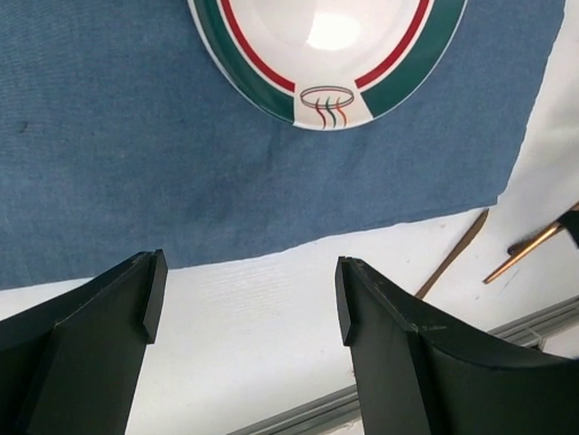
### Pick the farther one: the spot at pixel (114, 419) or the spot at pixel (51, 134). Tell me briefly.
The spot at pixel (51, 134), by depth.

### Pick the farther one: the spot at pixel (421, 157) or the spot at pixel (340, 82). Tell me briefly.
The spot at pixel (421, 157), by depth.

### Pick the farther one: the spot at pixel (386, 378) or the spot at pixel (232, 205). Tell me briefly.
The spot at pixel (232, 205), by depth.

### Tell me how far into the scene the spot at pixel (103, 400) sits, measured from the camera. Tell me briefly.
Around 10.3 centimetres.

